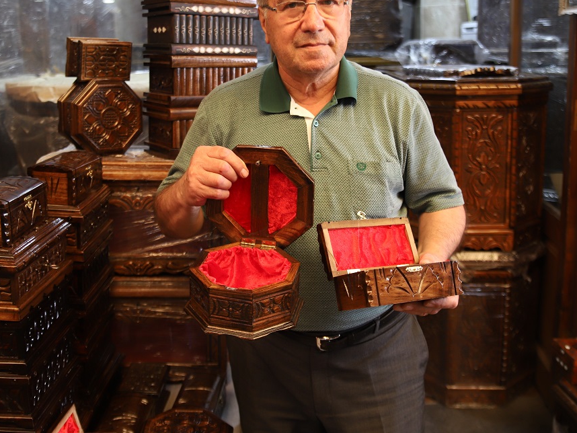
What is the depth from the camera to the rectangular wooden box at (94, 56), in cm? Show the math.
Edges: (66, 58), (131, 60)
Physical size across the view ~ 30.8 cm
Size in the image = sqrt((131 - 66)**2 + (60 - 58)**2) = 65 px
Focal length ~ 650 px
Distance = focal length * physical size / size in the image = 650 * 30.8 / 65 = 308.0 cm
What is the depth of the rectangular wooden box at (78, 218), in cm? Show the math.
Edges: (48, 215), (110, 192)
Physical size across the view ~ 24.8 cm
Size in the image = sqrt((110 - 48)**2 + (215 - 192)**2) = 66 px
Distance = focal length * physical size / size in the image = 650 * 24.8 / 66 = 244.2 cm
